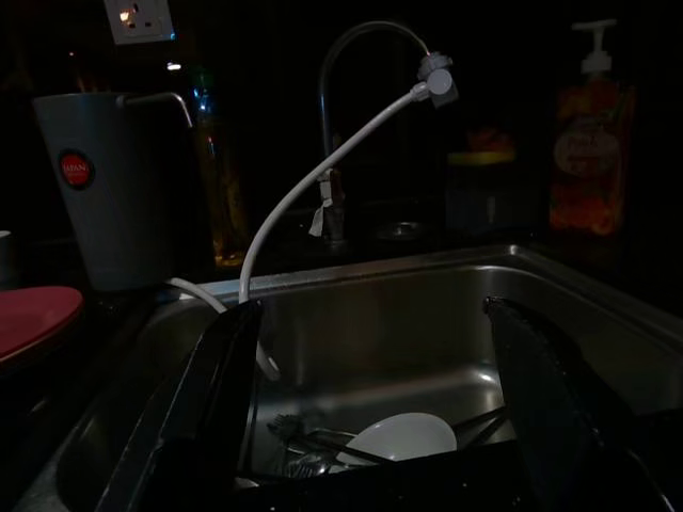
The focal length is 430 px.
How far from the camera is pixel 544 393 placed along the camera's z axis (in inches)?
3.13

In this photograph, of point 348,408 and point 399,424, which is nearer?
point 399,424

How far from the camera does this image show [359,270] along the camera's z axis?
623 millimetres

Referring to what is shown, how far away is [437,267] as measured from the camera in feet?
2.061

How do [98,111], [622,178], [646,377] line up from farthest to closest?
[622,178], [98,111], [646,377]

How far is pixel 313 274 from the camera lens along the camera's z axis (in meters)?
0.619

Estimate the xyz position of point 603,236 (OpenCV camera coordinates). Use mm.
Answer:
(370, -14, 603)

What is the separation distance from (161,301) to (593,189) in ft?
1.993

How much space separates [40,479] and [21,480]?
0.46 inches

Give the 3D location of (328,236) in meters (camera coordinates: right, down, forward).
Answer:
(-0.019, -0.016, 0.660)

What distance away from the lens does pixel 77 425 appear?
350 millimetres

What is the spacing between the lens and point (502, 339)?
10.3 cm

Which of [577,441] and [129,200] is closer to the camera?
[577,441]

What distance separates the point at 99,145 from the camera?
0.503 m

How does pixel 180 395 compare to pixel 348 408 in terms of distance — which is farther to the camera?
pixel 348 408

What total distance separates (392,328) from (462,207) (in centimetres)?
22.0

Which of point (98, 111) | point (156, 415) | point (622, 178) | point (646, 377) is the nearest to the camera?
point (156, 415)

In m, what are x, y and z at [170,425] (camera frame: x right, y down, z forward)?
(-0.026, 0.027, 0.066)

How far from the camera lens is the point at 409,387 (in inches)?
25.65

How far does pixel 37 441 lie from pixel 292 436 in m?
0.344

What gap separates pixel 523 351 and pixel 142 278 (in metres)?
0.560

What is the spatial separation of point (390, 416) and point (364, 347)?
10.7 cm

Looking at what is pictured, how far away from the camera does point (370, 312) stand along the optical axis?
24.43 inches
